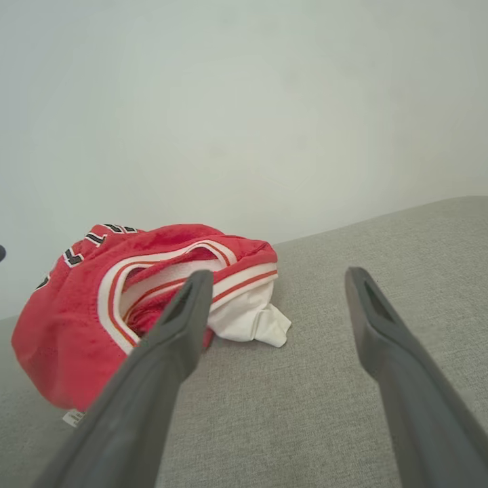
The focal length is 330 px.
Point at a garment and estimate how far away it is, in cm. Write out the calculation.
Position in the image: (98, 300)
Edges: (12, 344), (276, 256)
Apparent span = √((276 − 12)² + (344 − 256)²) = 278 px
Actual span ≈ 21.2 cm
Depth = focal length × actual span / apparent span = 330 × 21.2 / 278 = 25.2 cm
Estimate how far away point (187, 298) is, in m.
0.097
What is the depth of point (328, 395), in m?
0.223
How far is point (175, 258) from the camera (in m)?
0.276
